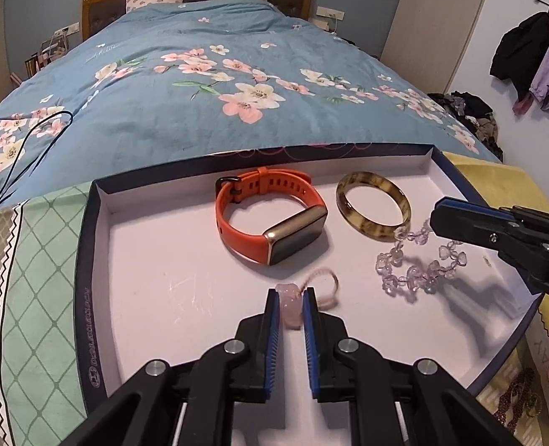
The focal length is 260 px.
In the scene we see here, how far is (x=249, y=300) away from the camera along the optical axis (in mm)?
131

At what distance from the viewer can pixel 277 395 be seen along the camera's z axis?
0.102 m

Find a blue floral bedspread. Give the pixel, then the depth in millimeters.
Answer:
[204, 99], 361 millimeters

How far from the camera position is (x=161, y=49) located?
1.742 feet

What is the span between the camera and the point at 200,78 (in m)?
0.408

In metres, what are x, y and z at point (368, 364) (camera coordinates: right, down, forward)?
(0.028, 0.042, 0.065)

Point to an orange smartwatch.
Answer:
(271, 220)

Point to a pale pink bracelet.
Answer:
(292, 306)

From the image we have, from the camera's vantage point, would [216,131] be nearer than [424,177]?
No

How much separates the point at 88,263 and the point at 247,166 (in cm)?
11.5

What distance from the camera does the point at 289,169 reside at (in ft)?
0.574

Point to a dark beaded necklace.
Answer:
(514, 396)

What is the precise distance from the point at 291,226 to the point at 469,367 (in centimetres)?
15.0

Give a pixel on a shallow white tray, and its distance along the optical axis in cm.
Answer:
(154, 254), 14.0 cm

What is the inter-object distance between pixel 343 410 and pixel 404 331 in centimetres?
5.9

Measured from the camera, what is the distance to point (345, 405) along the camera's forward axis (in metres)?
0.100

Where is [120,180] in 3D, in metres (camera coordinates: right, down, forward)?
(-0.097, -0.027, 0.140)

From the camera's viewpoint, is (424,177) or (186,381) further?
(424,177)

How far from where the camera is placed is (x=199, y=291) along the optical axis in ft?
0.429

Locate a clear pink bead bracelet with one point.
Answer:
[418, 270]

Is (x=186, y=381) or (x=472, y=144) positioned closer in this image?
(x=186, y=381)

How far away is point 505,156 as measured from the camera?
109.7 centimetres

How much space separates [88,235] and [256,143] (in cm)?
27.3
